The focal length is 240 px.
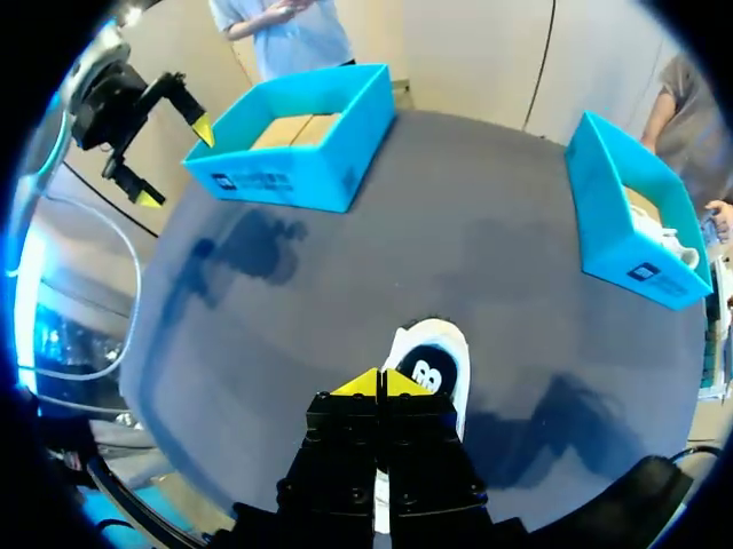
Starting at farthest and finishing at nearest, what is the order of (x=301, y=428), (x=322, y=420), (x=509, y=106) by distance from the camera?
(x=509, y=106)
(x=301, y=428)
(x=322, y=420)

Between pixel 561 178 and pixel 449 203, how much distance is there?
26.9cm

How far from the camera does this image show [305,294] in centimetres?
34.5

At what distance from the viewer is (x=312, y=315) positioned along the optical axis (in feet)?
1.09

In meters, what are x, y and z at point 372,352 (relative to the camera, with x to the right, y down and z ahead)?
(-0.013, 0.094, 0.306)

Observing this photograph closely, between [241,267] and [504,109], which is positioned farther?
[504,109]

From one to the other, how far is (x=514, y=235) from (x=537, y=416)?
0.28 meters

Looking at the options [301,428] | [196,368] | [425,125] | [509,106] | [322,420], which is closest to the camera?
[322,420]

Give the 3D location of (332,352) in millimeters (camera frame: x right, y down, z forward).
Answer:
(-68, 97, 312)

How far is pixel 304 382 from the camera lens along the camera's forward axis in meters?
0.30

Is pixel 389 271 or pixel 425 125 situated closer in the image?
pixel 389 271

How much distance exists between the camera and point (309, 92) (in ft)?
1.40

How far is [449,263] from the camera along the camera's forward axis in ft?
1.09

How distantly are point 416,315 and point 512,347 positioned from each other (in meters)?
0.14

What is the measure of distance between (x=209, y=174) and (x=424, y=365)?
1.641 feet

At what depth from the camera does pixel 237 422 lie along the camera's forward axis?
0.946 feet

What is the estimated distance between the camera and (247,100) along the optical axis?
41.1 cm

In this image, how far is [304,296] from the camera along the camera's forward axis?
34.4 centimetres

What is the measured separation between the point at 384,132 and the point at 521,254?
35.8 centimetres

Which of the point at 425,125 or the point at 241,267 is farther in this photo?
the point at 425,125

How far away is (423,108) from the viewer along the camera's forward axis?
4.326ft

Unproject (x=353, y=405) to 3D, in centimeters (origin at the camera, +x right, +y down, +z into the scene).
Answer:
(-1.1, 4.5, 7.8)
